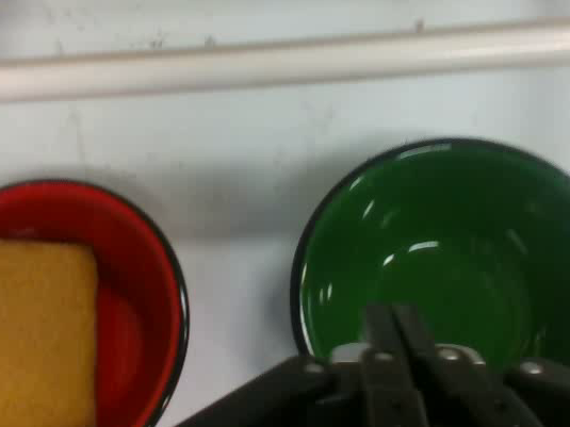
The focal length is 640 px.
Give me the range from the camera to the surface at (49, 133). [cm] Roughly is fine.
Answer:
around 41cm
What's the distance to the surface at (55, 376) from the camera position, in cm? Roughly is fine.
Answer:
around 32cm
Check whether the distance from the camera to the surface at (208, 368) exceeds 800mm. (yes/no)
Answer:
no
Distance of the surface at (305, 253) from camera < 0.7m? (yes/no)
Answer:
yes
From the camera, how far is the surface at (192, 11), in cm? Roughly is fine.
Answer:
around 42cm
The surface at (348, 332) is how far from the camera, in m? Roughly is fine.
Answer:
around 0.35m
